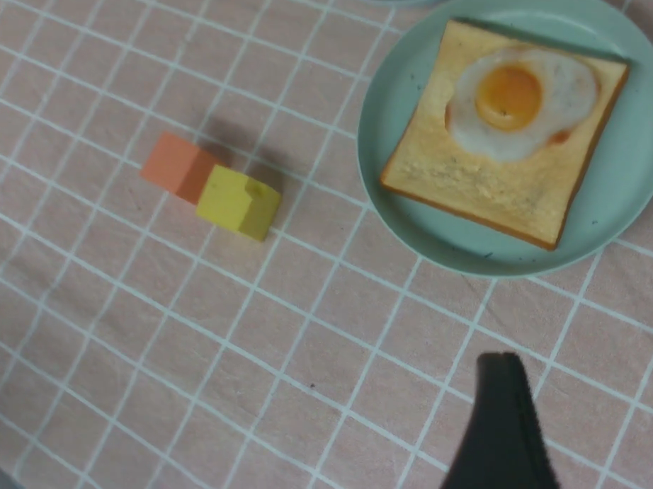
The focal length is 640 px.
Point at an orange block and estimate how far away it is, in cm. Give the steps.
Pixel: (178, 165)
Edges: (151, 151), (205, 181)
Size in the image = √((205 − 151)² + (181 − 151)²) = 62 px
Real size ≈ 4.1 cm
Distance = focal length × real size ÷ size in the image = 640 × 4.1 ÷ 62 = 42.3 cm
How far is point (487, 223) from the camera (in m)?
0.380
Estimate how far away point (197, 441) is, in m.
0.408
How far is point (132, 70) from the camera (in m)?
0.496
